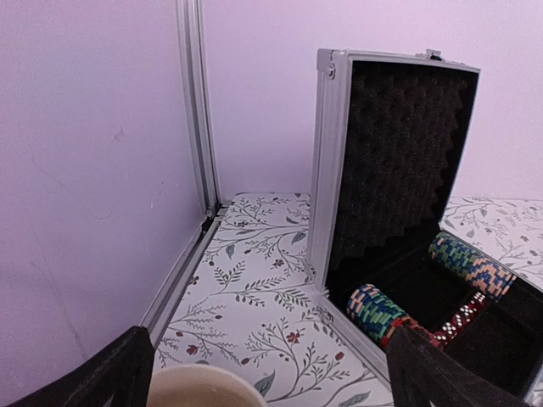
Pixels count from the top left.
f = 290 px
* **3D distance between pixel (165, 213) and pixel (137, 162):** 9.4 cm
* **distance from pixel (56, 229) to pixel (229, 260):** 21.6 cm
* **closer to viewer pixel (450, 275) vs pixel (137, 162):** pixel (450, 275)
